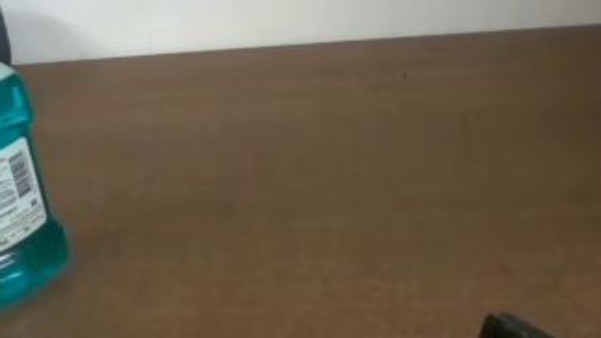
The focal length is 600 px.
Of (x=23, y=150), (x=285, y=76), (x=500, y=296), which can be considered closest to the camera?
(x=23, y=150)

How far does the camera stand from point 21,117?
27.8cm

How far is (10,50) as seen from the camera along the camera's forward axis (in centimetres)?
58.7

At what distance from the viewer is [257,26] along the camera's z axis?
0.610 meters

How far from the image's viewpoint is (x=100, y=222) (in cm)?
38.4

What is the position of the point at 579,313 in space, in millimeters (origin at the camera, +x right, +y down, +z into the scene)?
(134, 70, 335)

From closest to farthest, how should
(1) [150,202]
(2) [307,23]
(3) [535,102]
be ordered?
(1) [150,202] < (3) [535,102] < (2) [307,23]

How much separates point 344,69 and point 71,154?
265mm

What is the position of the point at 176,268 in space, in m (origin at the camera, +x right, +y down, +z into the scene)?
(-0.073, 0.059, 0.351)

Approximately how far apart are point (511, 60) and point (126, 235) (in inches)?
15.56

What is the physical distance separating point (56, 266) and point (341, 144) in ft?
0.747

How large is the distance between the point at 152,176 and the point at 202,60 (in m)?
0.205

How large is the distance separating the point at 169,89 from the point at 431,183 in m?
0.252

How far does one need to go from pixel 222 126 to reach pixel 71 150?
4.88 inches

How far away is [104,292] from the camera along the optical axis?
0.333 meters

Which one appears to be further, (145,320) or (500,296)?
(500,296)

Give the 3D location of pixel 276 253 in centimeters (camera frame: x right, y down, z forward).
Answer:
(-1.6, 5.0, 36.4)

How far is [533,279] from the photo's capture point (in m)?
0.354

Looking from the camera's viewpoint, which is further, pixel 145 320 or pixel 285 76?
pixel 285 76

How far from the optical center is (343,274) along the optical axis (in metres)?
0.352

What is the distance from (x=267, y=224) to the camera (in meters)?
0.387

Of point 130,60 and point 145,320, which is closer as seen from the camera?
point 145,320

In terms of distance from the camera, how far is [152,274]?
34.7 cm
